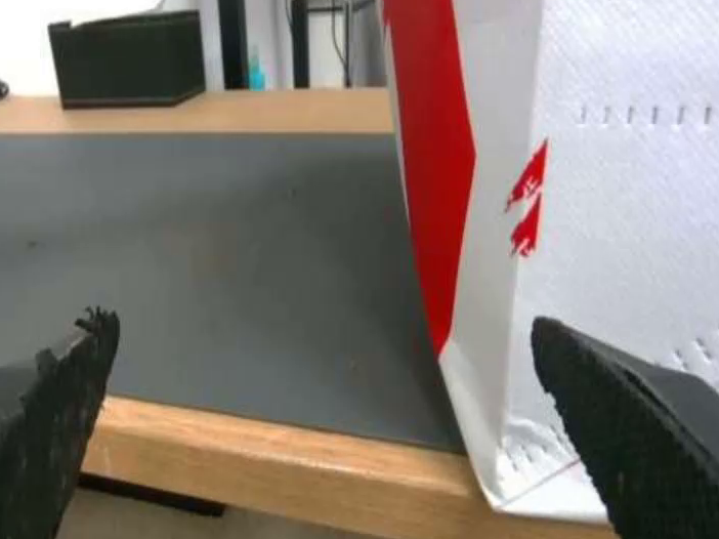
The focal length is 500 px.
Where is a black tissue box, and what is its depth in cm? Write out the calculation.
Pixel: (143, 58)
Edges: (56, 69), (202, 55)
Apparent span = √((202 - 56)² + (69 - 55)²) = 147 px
Real span ≈ 22.9 cm
Depth = focal length × real span / apparent span = 500 × 22.9 / 147 = 77.9 cm
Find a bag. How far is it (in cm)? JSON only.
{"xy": [584, 105], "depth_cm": 15.7}
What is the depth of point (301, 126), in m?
0.607
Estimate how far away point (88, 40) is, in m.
0.754
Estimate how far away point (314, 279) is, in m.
0.316
